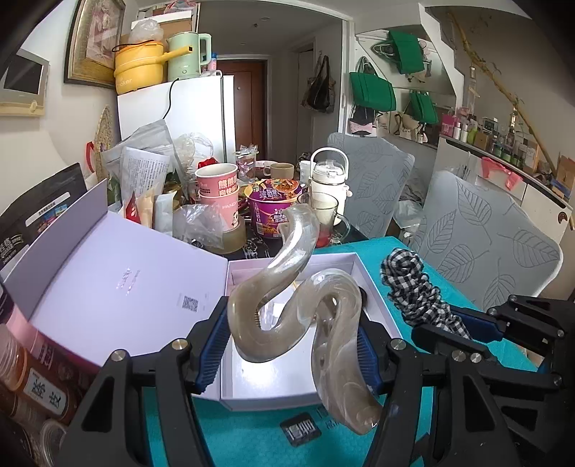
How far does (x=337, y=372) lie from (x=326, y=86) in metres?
2.33

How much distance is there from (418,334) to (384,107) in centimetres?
200.1

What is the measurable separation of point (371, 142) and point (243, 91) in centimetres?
329.0

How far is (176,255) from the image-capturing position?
290 mm

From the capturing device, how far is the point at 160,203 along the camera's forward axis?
0.34 m

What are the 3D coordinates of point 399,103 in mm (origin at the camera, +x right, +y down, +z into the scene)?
(1196, -1484, 1773)

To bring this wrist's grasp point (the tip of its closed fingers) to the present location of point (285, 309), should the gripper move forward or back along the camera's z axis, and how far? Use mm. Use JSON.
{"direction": "back", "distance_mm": 38}

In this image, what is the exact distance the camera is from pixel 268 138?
3.54 meters

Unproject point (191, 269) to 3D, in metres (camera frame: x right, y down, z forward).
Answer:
(-0.133, 0.037, 0.286)

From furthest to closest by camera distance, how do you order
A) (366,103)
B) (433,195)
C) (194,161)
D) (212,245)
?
(366,103)
(194,161)
(433,195)
(212,245)

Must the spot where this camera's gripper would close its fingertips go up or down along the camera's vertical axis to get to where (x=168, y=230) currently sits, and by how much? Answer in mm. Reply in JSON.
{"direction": "up", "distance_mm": 57}

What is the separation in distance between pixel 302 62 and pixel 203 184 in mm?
2903

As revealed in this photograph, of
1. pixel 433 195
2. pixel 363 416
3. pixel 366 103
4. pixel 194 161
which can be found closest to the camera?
pixel 363 416

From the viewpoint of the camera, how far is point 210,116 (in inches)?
30.73

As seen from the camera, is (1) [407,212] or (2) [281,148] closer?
(1) [407,212]

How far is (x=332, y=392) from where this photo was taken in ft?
0.26

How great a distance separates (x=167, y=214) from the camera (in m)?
0.34

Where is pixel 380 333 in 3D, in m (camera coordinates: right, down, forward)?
(0.040, 0.038, 0.082)

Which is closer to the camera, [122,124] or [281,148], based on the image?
[122,124]

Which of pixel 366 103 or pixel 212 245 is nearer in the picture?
pixel 212 245

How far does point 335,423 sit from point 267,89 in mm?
3980

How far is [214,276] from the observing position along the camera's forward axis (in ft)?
1.00

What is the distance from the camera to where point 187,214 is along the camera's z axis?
32.6 cm

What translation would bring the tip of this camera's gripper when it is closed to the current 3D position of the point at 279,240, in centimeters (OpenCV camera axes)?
(-1.6, -4.2, 39.2)

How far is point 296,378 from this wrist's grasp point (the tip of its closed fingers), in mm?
183

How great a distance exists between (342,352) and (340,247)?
40.3 centimetres

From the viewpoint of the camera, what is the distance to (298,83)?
2.39 m
